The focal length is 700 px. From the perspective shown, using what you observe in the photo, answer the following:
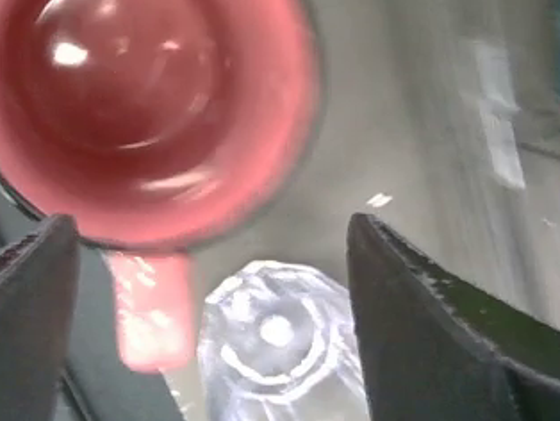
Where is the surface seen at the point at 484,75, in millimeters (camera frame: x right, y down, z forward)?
(55, -37, 191)

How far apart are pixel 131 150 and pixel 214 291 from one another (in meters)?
0.074

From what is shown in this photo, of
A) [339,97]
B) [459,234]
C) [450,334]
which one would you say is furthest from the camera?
[459,234]

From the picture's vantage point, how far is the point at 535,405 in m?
0.067

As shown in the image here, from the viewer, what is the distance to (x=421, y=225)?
1.069 ft

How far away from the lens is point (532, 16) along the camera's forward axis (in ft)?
1.033

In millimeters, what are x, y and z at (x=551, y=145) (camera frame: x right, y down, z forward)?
(127, -31, 334)

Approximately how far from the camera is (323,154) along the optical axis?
0.998ft

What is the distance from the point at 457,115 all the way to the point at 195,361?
159mm

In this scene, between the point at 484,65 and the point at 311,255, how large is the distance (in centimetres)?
14.4

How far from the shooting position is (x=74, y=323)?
304mm

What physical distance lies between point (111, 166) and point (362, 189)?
0.382 ft

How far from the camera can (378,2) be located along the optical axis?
294mm

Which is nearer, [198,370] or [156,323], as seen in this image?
[156,323]

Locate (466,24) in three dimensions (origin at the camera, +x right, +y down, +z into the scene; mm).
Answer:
(82, -82, 307)

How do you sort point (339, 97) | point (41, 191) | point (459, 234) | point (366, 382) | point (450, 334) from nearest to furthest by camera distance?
point (450, 334) < point (366, 382) < point (41, 191) < point (339, 97) < point (459, 234)

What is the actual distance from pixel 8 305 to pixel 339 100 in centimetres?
21.9

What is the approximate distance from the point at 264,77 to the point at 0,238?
0.496 feet

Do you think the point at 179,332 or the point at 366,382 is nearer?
the point at 366,382

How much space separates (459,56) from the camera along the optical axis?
1.017 ft

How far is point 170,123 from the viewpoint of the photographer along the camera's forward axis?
0.898 feet

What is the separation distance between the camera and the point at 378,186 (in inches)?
12.41
